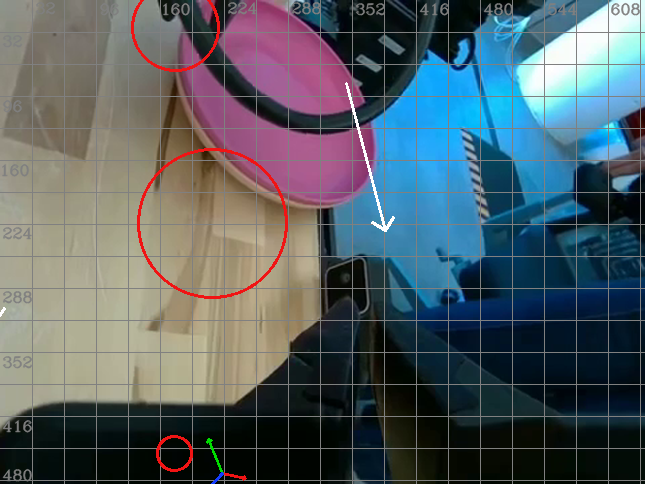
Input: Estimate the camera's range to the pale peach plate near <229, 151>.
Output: 0.30 m
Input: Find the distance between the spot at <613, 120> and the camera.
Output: 2.85 m
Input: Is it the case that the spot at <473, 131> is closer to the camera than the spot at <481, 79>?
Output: yes
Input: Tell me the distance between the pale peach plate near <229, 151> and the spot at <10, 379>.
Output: 0.18 m
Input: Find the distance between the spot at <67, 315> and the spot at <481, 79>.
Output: 2.67 m
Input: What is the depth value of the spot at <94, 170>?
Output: 0.26 m
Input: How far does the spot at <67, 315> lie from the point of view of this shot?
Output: 0.23 m
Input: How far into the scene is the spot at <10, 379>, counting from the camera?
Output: 0.20 m
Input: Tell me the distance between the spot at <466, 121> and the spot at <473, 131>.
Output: 0.06 m
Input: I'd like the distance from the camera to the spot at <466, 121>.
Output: 2.13 m
